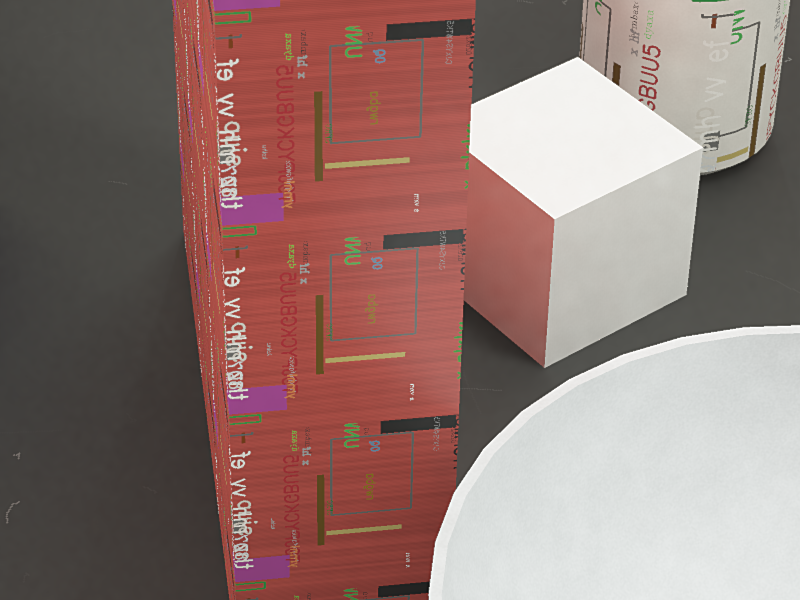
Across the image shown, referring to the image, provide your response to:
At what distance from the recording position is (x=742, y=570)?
0.70 metres

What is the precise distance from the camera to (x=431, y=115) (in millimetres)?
587

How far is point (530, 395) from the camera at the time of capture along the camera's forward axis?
78.4 cm

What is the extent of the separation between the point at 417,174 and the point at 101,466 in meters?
0.20

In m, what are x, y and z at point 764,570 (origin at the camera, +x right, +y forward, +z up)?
(0.097, 0.703, -0.072)

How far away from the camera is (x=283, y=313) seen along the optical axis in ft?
2.03

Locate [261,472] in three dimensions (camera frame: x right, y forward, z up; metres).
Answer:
(-0.034, 0.651, -0.043)

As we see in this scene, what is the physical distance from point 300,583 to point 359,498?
3.3cm

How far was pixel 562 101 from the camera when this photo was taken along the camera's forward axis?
0.80m

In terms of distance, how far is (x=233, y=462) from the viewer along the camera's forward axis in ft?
2.12

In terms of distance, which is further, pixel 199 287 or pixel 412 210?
pixel 199 287

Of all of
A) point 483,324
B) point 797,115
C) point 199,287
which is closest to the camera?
point 199,287

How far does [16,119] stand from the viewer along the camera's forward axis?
88.4 cm

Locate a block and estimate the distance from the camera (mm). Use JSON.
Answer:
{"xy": [575, 211], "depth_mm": 760}

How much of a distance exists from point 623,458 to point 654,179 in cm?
11.9

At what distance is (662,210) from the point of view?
2.583 ft

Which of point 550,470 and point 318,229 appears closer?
point 318,229
